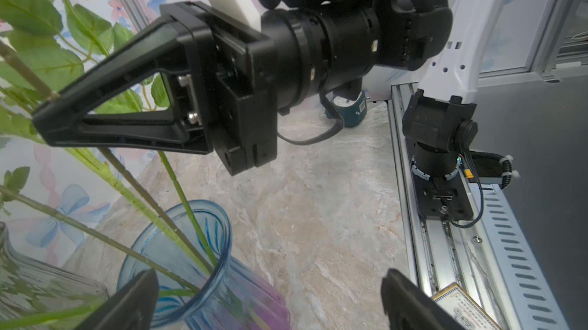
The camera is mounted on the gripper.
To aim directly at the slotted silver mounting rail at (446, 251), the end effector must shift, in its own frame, down.
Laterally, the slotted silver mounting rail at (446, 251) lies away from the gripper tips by 9.8in right.
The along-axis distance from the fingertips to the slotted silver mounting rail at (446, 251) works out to 6.7in.
